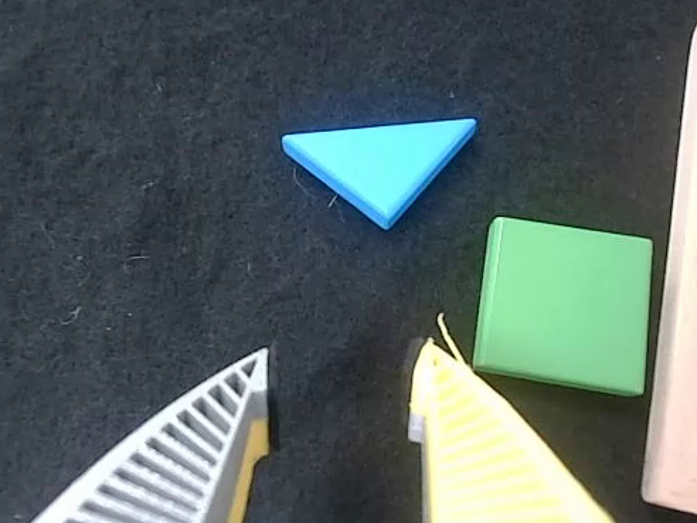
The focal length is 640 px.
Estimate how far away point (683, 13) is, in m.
0.17
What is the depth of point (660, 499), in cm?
13.3
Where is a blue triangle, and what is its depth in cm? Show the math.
Position in the image: (386, 160)
Edge pixels: (378, 126), (387, 228)
Size in the image = √((387 − 378)² + (228 − 126)²) = 102 px
Actual size ≈ 2.6 cm
Depth = focal length × actual size ÷ size in the image = 640 × 2.6 ÷ 102 = 16.3 cm
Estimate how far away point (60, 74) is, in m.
0.18
